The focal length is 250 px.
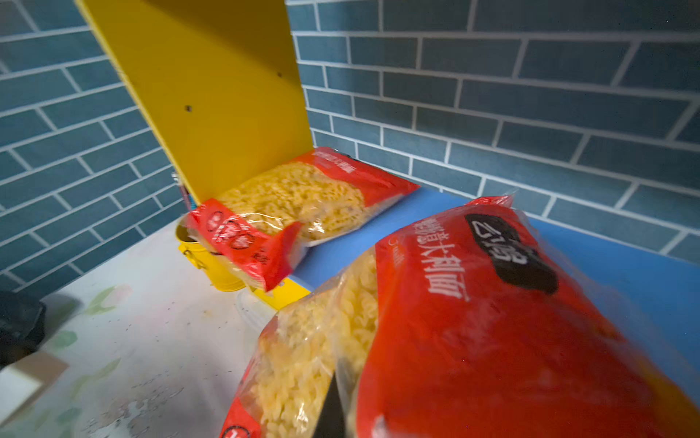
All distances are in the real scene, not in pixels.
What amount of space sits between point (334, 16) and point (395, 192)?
0.301 metres

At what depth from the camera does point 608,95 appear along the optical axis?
0.850 feet

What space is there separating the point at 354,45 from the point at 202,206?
0.324 m

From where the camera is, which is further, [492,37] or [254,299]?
[254,299]

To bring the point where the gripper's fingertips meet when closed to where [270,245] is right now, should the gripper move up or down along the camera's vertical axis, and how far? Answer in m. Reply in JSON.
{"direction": "up", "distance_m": 0.035}

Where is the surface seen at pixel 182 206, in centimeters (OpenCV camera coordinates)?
(-44.9, -5.0, 63.8)

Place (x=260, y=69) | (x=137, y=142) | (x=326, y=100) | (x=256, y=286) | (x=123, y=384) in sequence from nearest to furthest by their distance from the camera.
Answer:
1. (x=256, y=286)
2. (x=260, y=69)
3. (x=123, y=384)
4. (x=326, y=100)
5. (x=137, y=142)

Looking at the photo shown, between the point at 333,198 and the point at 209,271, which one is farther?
the point at 209,271

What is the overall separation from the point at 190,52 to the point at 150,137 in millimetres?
416

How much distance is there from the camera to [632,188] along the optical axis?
11.31 inches

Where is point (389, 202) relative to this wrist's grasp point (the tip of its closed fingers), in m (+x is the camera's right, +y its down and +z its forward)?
(0.041, -0.078, 0.195)

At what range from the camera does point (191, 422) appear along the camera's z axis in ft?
0.980

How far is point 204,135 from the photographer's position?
0.894 feet

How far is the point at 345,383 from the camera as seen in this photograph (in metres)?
0.076

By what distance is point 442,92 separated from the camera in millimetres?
355

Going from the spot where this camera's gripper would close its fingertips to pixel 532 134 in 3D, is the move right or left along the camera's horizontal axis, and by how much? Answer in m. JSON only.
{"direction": "right", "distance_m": 0.229}

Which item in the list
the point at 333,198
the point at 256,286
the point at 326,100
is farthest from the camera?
the point at 326,100

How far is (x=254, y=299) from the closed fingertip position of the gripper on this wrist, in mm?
365

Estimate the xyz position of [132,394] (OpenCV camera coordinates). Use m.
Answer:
(-0.296, 0.206, 0.326)

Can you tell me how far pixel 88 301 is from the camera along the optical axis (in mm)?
435

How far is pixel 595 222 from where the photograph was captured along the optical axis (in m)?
0.328

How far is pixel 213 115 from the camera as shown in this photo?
27.4 cm

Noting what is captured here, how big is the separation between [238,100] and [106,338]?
1.321 ft

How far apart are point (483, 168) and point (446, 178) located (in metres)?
0.061

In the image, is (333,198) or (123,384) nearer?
(333,198)

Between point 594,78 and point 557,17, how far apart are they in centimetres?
7.0

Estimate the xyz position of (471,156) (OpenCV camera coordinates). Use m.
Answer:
(0.177, -0.102, 0.378)
